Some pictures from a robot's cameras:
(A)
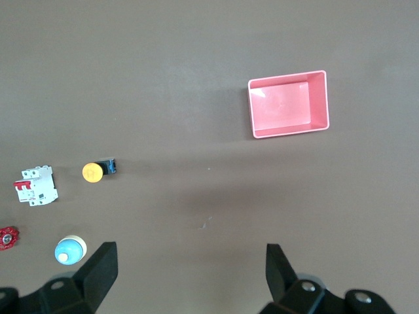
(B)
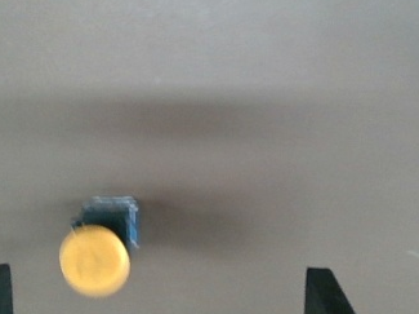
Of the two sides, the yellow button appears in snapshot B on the left.
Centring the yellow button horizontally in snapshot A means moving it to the right.
